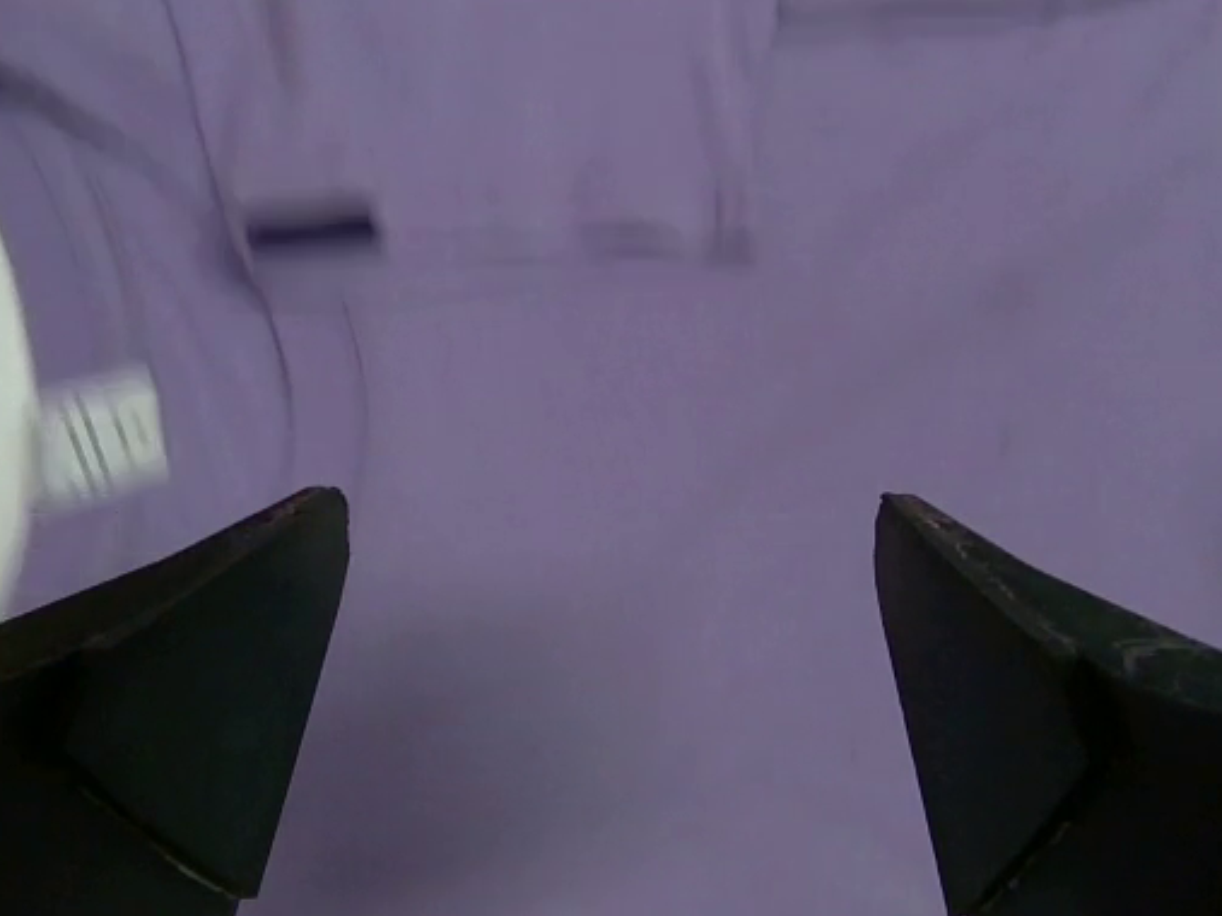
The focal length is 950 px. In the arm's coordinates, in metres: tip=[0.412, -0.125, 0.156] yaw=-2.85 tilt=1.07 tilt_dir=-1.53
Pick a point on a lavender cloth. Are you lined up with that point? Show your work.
Lavender cloth: pixel (784, 206)
Spot straight below the gripper: (421, 522)
Offset right in the picture: about 0.122 m
Offset up in the picture: about 0.113 m
Picture right, in the arm's axes = (cos(yaw), sin(yaw)) = (cos(-2.85), sin(-2.85)) = (-0.958, -0.287)
Picture up, in the arm's axes = (-sin(yaw), cos(yaw)) = (0.287, -0.958)
Move = offset right * picture right + offset up * picture up = 0.122 * (-0.958, -0.287) + 0.113 * (0.287, -0.958) = (-0.084, -0.143) m
Goal = tip + move = (0.412, -0.125) + (-0.084, -0.143) = (0.328, -0.268) m
Length of the move = sqrt((-0.084)^2 + (-0.143)^2) = 0.166 m
Lined up (within 0.02 m)? 0.166 >= 0.02, so no
